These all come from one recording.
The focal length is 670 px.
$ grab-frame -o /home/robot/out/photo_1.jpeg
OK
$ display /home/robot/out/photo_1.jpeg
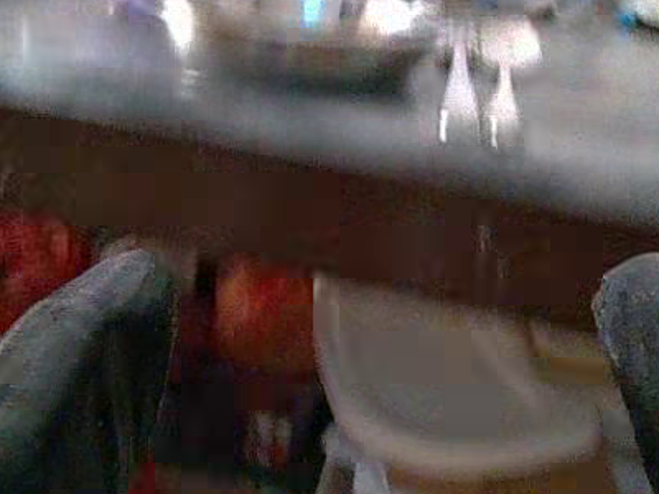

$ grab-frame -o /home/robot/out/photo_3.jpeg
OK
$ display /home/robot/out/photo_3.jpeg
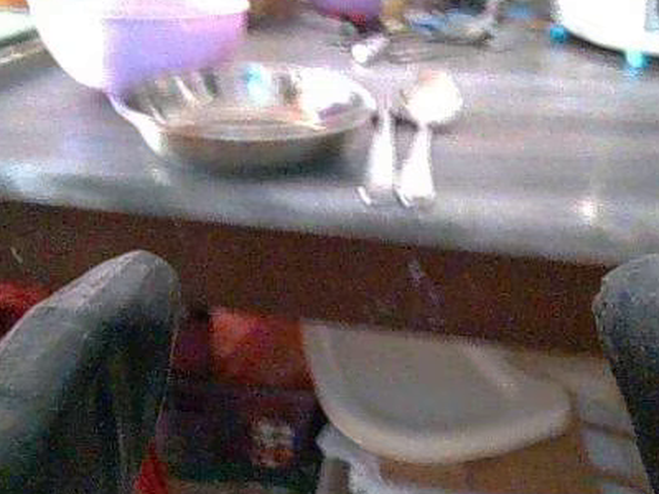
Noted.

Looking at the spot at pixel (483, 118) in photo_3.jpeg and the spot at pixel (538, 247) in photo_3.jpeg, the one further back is the spot at pixel (483, 118) in photo_3.jpeg.
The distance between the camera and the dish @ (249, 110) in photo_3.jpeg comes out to 16.2in.
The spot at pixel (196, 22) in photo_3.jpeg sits 16.1in from the camera.
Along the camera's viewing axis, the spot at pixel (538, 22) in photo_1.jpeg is 24.5in out.
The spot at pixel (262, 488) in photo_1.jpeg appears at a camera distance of 39.2in.
